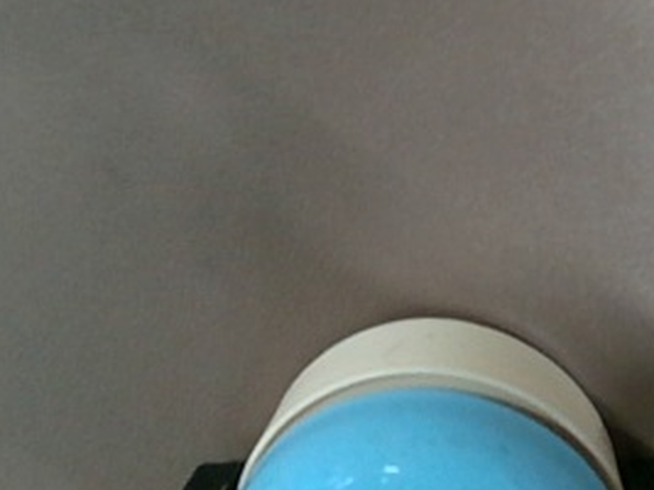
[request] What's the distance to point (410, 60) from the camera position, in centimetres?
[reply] 13.5 centimetres
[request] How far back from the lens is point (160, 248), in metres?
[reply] 0.154 metres
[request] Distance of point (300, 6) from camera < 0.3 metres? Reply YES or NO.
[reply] YES
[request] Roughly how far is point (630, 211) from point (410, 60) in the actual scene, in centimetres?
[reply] 3.9 centimetres
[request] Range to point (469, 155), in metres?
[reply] 0.138 metres
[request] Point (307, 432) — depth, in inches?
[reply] 5.3 inches
